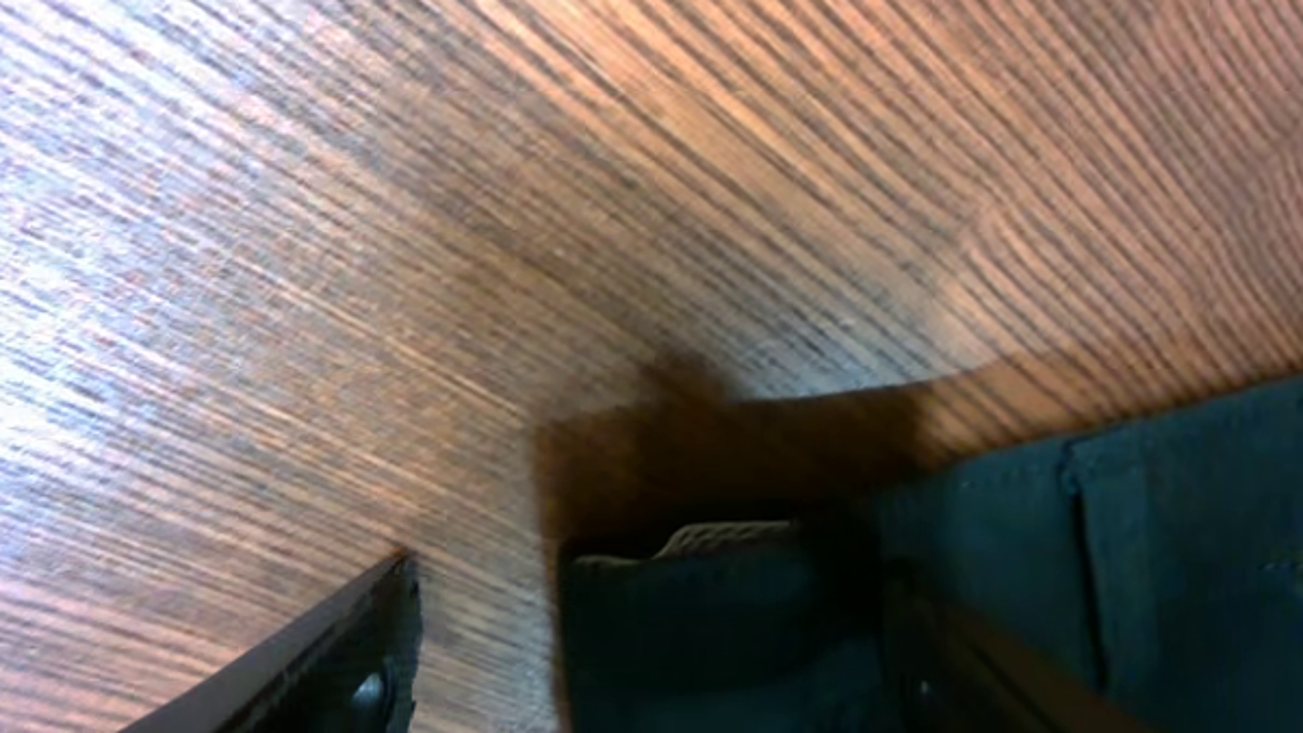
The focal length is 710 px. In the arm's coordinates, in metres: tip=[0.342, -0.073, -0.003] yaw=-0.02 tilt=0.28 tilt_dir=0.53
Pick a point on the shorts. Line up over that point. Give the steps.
Shorts: at (718, 636)
Where the gripper would land: (638, 563)
Error right in the picture ≈ 0.012 m
Error up in the picture ≈ -0.014 m
Picture right, in the arm's axes = (cos(yaw), sin(yaw)) = (cos(-0.02), sin(-0.02)) = (1.000, -0.020)
Picture up, in the arm's axes = (-sin(yaw), cos(yaw)) = (0.020, 1.000)
Move = error right × picture right + error up × picture up = 0.012 × (1.000, -0.020) + (-0.014) × (0.020, 1.000) = (0.012, -0.014) m
Target = tip + move = (0.342, -0.073) + (0.012, -0.014) = (0.354, -0.087) m
Length of the move = √(0.012² + (-0.014)²) = 0.018 m
Lined up before the move (within 0.02 m)? 0.018 < 0.02, so yes
